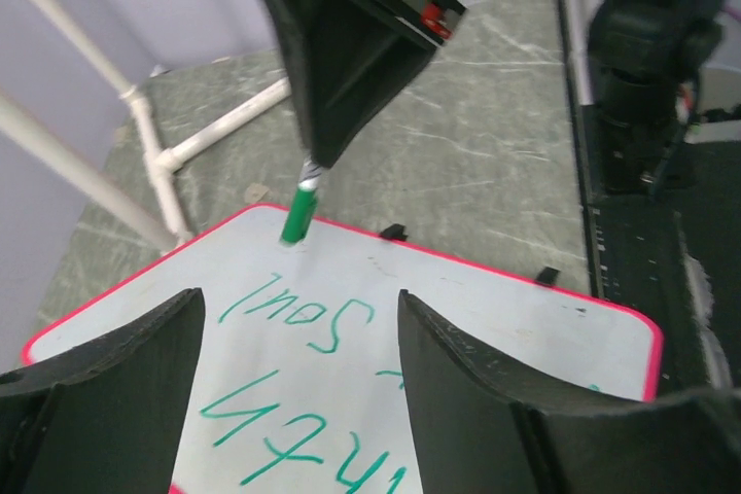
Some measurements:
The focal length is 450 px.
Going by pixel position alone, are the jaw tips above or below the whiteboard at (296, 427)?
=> above
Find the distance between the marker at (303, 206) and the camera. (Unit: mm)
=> 258
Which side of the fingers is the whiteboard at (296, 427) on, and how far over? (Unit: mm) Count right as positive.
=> -8
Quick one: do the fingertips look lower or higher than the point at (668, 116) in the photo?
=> lower
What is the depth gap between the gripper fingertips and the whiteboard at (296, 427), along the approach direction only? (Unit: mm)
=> 9
